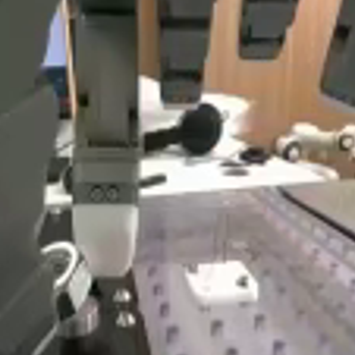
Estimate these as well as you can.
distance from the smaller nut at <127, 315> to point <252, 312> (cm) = 7.2
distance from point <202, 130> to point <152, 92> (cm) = 17.7
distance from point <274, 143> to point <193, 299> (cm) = 258.2
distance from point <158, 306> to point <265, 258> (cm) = 9.8
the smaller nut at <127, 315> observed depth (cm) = 22.6
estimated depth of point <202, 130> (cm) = 107.9
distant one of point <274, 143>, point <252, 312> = point <274, 143>
